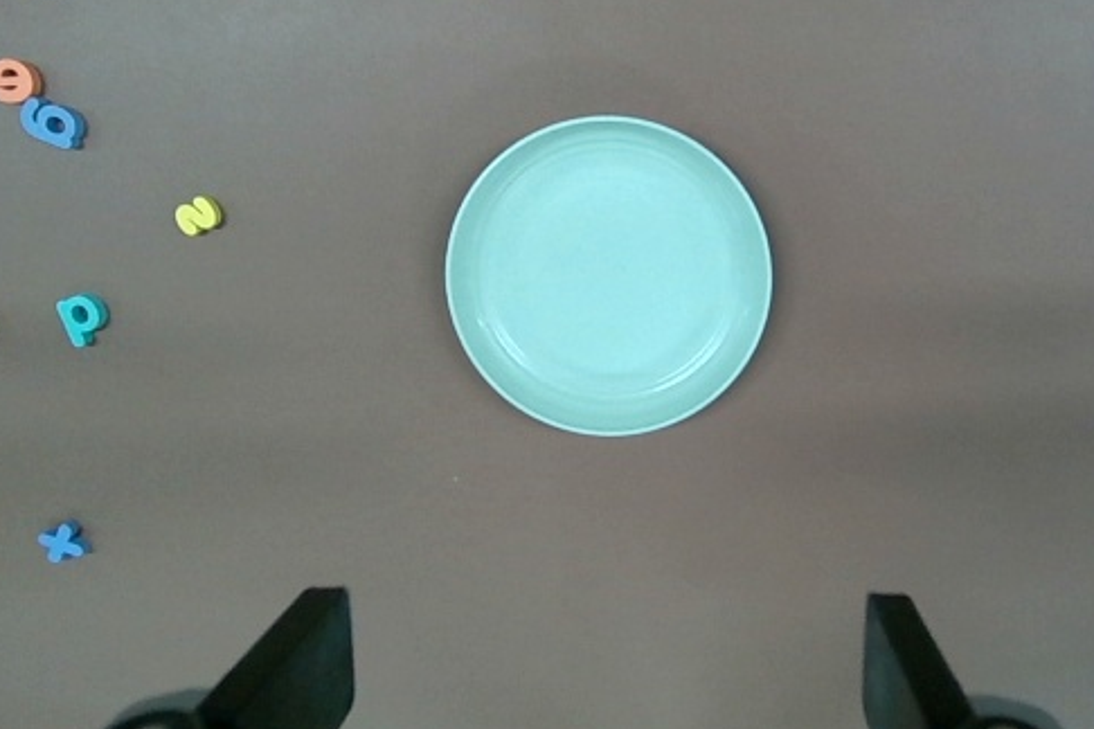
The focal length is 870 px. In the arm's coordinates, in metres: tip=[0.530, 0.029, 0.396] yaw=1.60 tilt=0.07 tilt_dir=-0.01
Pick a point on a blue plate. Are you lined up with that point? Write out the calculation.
Blue plate: at (611, 271)
Where the gripper would land: (652, 277)
Gap right in the image ~ -0.026 m
Gap up in the image ~ 0.005 m
Image right, in the arm's axes = (cos(yaw), sin(yaw)) = (cos(1.60), sin(1.60)) = (-0.029, 1.000)
Image up, in the arm's axes = (-sin(yaw), cos(yaw)) = (-1.000, -0.029)
Move = gap right * image right + gap up * image up = -0.026 * (-0.029, 1.000) + 0.005 * (-1.000, -0.029) = (-0.004, -0.026) m
New position = tip + move = (0.530, 0.029) + (-0.004, -0.026) = (0.526, 0.003) m
Distance to move = sqrt((-0.004)**2 + (-0.026)**2) = 0.026 m
Lined up (within 0.02 m)? 0.026 >= 0.02, so no
